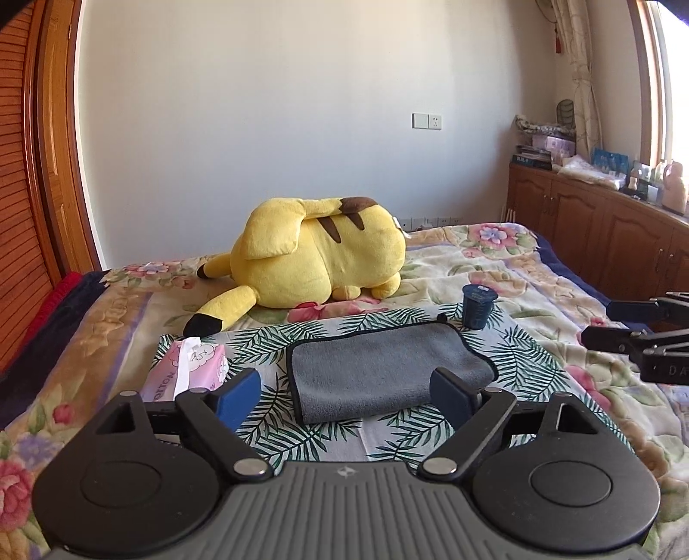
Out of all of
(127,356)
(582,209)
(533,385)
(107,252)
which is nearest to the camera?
(533,385)

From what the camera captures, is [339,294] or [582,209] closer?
[339,294]

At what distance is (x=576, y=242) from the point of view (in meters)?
1.256

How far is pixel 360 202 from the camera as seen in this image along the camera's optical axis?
2.195ft

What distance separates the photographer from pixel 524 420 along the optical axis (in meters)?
0.085

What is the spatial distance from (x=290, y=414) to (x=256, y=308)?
12.06 inches

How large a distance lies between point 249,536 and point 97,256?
1952 millimetres

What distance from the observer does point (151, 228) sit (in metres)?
1.471

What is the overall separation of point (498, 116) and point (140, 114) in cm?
195.5

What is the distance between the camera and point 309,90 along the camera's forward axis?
1.311m

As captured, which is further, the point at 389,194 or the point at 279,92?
the point at 389,194

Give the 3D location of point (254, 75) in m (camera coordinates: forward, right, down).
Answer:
(1.217, -0.447, -1.071)

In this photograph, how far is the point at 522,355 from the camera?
0.481m

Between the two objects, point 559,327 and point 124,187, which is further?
point 124,187

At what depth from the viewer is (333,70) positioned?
4.194 feet

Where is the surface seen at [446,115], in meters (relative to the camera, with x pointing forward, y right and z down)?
(1.474, 0.535, -0.989)

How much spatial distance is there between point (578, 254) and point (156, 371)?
1.678 meters

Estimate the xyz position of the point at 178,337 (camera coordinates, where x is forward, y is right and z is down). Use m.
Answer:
(0.529, -0.310, 0.072)

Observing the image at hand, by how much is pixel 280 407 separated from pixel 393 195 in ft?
4.831

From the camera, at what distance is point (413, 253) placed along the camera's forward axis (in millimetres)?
904

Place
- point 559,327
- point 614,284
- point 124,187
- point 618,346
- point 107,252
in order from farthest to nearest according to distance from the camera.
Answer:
point 107,252 → point 124,187 → point 614,284 → point 559,327 → point 618,346

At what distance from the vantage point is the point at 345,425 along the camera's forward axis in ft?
1.232

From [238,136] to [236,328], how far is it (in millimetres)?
1190
